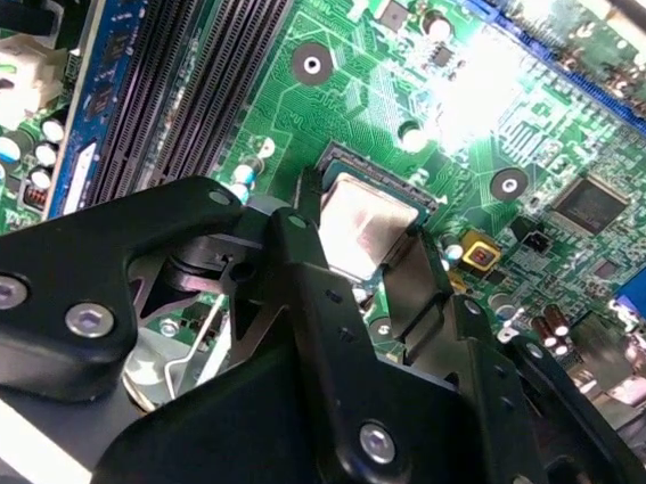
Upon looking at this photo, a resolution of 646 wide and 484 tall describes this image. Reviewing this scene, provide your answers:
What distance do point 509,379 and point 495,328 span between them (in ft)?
0.313

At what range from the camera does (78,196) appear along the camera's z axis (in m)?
0.134

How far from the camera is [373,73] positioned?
132 millimetres

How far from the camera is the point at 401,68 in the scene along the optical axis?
13.1cm

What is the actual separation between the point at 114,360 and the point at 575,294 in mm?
170

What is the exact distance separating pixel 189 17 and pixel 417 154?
7.7 cm

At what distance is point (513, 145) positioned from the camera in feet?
0.467

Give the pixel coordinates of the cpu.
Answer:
(366, 221)

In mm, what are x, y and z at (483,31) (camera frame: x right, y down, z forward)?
(45, -59, 125)

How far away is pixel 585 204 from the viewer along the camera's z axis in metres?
0.151

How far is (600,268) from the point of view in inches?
6.54

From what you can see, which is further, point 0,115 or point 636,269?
point 636,269

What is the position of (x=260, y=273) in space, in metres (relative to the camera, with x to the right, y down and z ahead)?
(-0.015, 0.008, 0.110)

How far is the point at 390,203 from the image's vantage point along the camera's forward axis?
0.146 meters

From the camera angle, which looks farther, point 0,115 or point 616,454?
point 0,115

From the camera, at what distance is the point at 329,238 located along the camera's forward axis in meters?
0.155

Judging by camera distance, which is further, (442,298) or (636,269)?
(636,269)

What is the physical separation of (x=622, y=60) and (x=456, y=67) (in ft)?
0.206
